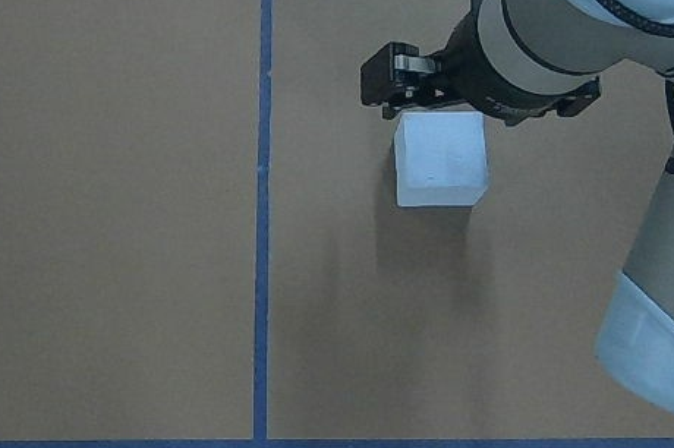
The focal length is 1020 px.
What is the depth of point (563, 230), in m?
0.820
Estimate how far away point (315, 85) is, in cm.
85.9
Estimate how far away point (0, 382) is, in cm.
76.9
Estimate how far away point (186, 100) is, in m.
0.854
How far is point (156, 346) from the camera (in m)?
0.783
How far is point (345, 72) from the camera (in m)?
0.864
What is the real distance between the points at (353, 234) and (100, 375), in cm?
22.2
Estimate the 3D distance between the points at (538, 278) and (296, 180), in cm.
20.5
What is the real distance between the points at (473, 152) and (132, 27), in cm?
30.7
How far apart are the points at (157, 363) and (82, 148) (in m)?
0.183
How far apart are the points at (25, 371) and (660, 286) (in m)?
0.490
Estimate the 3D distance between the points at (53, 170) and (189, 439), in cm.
23.7
